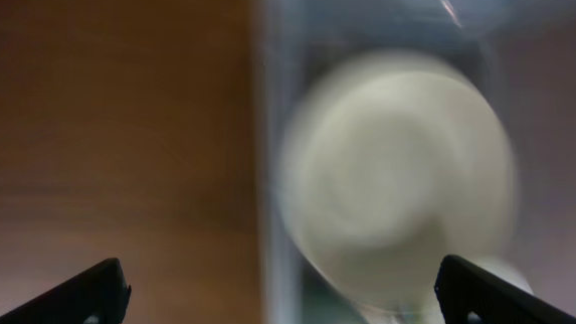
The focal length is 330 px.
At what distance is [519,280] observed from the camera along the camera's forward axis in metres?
0.320

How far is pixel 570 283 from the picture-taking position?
0.398 meters

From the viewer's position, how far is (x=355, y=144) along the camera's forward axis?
30.8cm

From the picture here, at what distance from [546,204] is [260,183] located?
1.113 feet

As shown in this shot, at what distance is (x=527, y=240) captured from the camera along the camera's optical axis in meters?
0.384

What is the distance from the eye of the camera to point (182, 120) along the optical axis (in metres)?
0.309

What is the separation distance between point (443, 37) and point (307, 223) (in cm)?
24.8

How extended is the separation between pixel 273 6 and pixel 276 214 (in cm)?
20.6

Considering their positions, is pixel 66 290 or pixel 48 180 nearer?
pixel 66 290

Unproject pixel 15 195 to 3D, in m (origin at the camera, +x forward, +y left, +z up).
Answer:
(0.290, 0.246, -0.030)

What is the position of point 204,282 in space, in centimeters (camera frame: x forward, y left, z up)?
(32.4, 8.3, -11.9)

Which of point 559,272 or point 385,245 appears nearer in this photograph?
point 385,245

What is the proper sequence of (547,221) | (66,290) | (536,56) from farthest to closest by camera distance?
(547,221) > (536,56) > (66,290)

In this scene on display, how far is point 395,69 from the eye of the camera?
283mm

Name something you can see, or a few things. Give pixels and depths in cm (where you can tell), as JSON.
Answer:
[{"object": "plate", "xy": [395, 178], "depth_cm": 31.8}, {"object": "container wall", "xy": [275, 178]}]

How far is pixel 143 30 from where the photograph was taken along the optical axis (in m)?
0.298

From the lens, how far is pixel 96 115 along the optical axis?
0.297m

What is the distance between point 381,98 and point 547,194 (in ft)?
0.830
